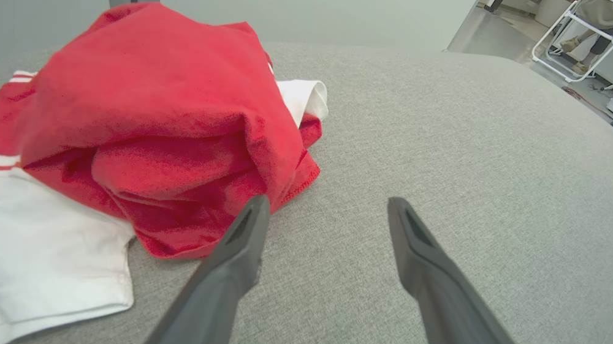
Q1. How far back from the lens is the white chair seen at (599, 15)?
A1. 215.5cm

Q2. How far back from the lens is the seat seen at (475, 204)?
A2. 27.8cm

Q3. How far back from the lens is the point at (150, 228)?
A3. 16.3cm

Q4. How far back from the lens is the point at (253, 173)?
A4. 15.6cm

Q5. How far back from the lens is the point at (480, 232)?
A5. 25.4cm

